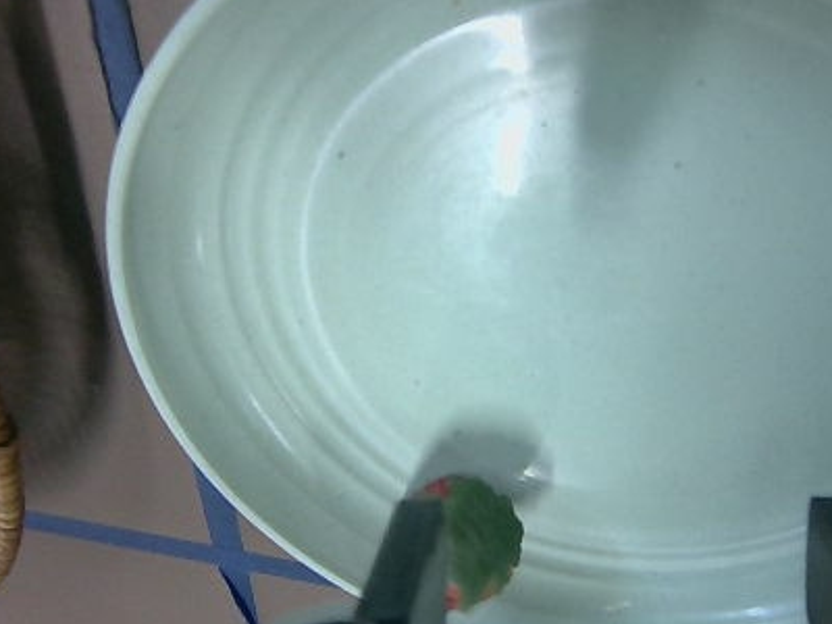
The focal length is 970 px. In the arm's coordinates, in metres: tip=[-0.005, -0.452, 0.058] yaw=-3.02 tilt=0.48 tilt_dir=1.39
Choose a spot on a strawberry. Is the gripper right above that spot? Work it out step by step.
Strawberry: pixel (481, 539)
Going straight down, the gripper lands at: (655, 328)
Gap right in the picture: about -0.036 m
Gap up in the picture: about -0.049 m
Picture right, in the arm's axes = (cos(yaw), sin(yaw)) = (cos(-3.02), sin(-3.02)) = (-0.993, -0.121)
Picture up, in the arm's axes = (-sin(yaw), cos(yaw)) = (0.121, -0.993)
Move = gap right * picture right + gap up * picture up = -0.036 * (-0.993, -0.121) + (-0.049) * (0.121, -0.993) = (0.030, 0.053) m
Goal = tip + move = (-0.005, -0.452) + (0.030, 0.053) = (0.025, -0.399) m
Length of the move = sqrt(0.030^2 + 0.053^2) = 0.061 m
Lined up (within 0.02 m)? 0.061 >= 0.02, so no
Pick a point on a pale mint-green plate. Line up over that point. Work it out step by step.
Pale mint-green plate: pixel (708, 227)
Going straight down, the gripper lands at: (655, 328)
Gap right in the picture: about 0.009 m
Gap up in the picture: about 0.026 m
Picture right, in the arm's axes = (cos(yaw), sin(yaw)) = (cos(-3.02), sin(-3.02)) = (-0.993, -0.121)
Picture up, in the arm's axes = (-sin(yaw), cos(yaw)) = (0.121, -0.993)
Move = gap right * picture right + gap up * picture up = 0.009 * (-0.993, -0.121) + 0.026 * (0.121, -0.993) = (-0.006, -0.027) m
Goal = tip + move = (-0.005, -0.452) + (-0.006, -0.027) = (-0.011, -0.479) m
Length of the move = sqrt((-0.006)^2 + (-0.027)^2) = 0.028 m
Lined up before moving (within 0.02 m)? 0.028 >= 0.02, so no
